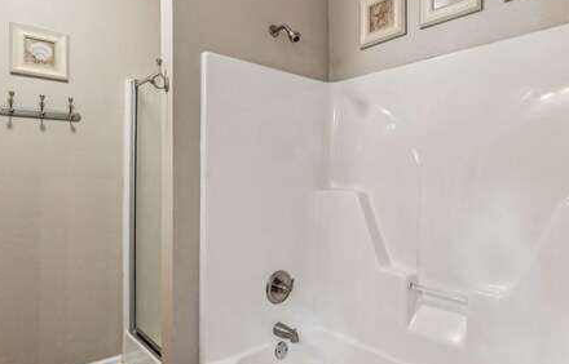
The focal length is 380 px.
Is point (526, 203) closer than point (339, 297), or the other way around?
point (526, 203)

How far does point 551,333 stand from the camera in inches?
49.7

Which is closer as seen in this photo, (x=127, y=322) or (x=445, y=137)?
(x=445, y=137)

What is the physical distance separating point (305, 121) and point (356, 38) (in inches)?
20.3

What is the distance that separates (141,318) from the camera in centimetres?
240

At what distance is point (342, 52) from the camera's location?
6.71 feet

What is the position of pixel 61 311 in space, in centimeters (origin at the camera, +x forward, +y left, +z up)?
(228, 136, -79)

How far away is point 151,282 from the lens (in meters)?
2.32

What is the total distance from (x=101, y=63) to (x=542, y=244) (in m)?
2.55

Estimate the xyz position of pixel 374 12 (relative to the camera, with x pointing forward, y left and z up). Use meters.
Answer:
(1.87, -0.45, 0.84)

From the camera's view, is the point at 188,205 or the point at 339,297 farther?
the point at 339,297

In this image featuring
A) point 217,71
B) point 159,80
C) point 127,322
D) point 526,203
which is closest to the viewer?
point 526,203

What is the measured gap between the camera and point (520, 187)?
1.36 meters

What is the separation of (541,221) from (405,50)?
36.5 inches

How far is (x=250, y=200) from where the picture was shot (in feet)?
5.67

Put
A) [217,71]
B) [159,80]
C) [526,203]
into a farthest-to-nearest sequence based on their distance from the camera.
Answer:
1. [159,80]
2. [217,71]
3. [526,203]

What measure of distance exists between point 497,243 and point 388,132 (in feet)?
2.17

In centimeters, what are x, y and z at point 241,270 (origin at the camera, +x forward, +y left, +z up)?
(169, 20, -40)

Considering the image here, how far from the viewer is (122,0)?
2.49 metres

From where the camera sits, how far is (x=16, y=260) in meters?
2.12

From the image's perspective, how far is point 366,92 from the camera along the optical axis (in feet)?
6.13

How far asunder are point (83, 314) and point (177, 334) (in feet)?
3.88

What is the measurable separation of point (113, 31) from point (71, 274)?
158 cm
